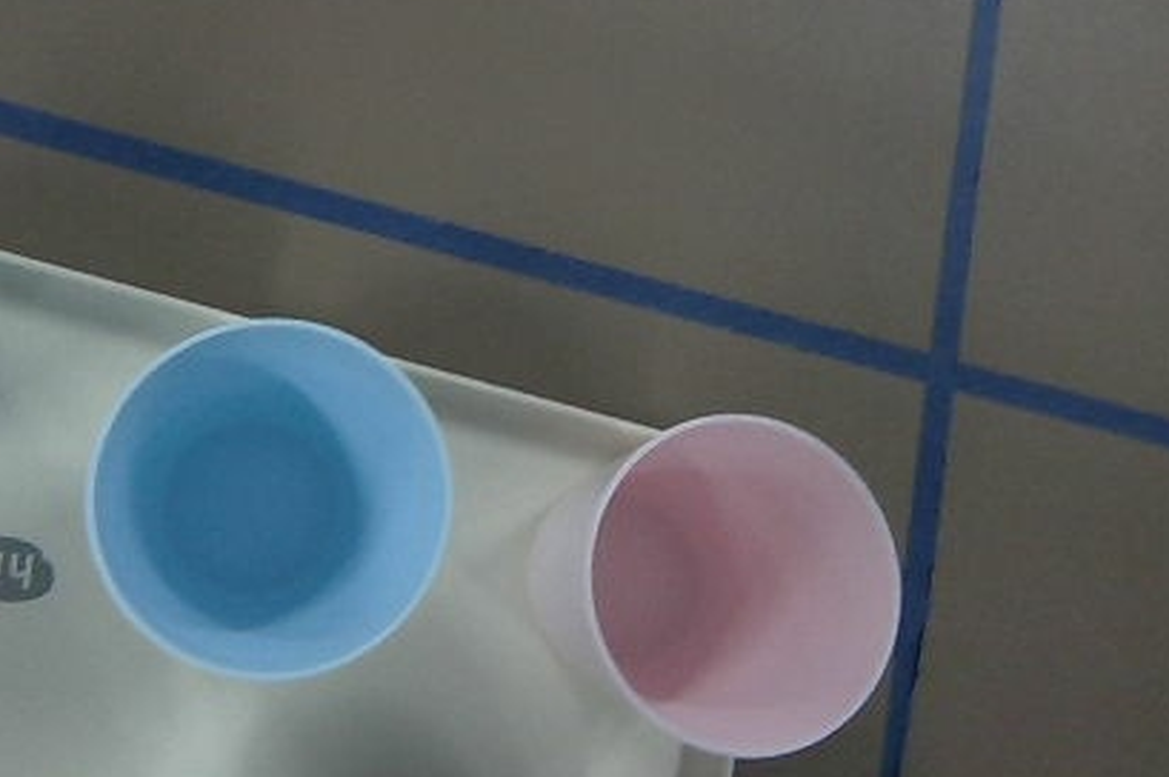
Input: Verify: width of the pale IKEA cup at (718, 575) > 5 centimeters? Write 1 for yes and 0 for no.
Output: 1
Input: Next, the distance between the pale IKEA cup at (718, 575) and the blue cup at (267, 489). Use a full sentence.
Output: Between the pale IKEA cup at (718, 575) and the blue cup at (267, 489), the distance is 12.7 centimeters.
